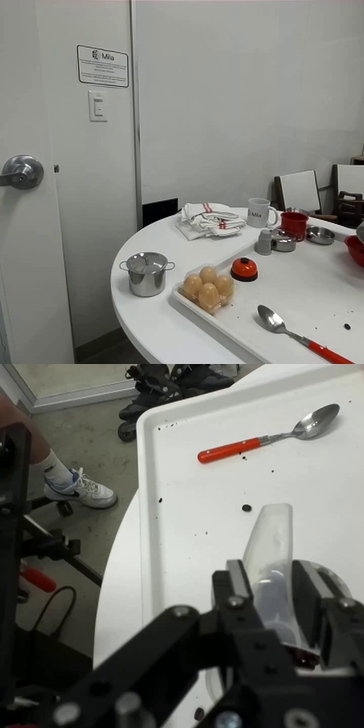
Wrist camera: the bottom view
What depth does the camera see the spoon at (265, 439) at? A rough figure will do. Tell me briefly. 49 centimeters, roughly.
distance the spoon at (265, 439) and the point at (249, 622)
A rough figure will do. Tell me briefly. About 42 centimeters, straight-line.
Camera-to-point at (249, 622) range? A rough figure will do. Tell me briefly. Roughly 12 centimeters.
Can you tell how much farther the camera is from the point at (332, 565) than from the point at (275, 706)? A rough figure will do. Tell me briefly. It's 32 centimeters deeper.
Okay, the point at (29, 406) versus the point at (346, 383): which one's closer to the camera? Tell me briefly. The point at (346, 383), by the look of it.
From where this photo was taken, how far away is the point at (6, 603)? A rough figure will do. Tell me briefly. I'd estimate 40 centimeters.
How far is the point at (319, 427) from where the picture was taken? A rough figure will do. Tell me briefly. Estimated at 47 centimeters.
